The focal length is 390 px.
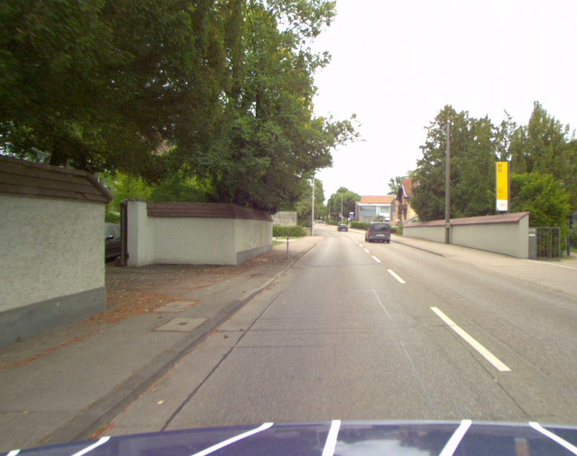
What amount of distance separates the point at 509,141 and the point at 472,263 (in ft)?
44.9

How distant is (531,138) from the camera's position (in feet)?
69.3

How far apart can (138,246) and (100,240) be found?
698cm

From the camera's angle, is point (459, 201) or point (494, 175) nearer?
point (494, 175)

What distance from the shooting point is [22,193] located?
5320 millimetres

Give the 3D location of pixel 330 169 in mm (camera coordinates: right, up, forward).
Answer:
(2138, 2792, 18185)

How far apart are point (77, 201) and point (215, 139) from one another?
2.29 metres

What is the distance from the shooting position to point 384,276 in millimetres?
11976

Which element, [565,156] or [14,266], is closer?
[14,266]

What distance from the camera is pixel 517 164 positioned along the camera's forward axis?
20.3 m

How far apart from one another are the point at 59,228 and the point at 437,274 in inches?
411

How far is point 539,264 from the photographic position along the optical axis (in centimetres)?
1480

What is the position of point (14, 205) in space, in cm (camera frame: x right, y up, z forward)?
(-317, 26, 502)

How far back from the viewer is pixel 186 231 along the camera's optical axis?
47.9 feet

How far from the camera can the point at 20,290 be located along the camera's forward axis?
522 cm

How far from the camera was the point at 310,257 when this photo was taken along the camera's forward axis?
20.1 m

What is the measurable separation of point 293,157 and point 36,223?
9.63 m

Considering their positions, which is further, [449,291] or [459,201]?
[459,201]

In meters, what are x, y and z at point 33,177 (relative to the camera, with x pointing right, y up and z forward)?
(-3.34, 0.67, 5.65)

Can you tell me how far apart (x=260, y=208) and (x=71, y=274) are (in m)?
12.7

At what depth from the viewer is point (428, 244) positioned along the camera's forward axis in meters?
29.5

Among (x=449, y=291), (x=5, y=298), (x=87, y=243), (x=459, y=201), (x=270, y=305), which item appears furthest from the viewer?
(x=459, y=201)

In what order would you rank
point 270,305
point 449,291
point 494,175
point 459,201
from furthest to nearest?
1. point 459,201
2. point 494,175
3. point 449,291
4. point 270,305
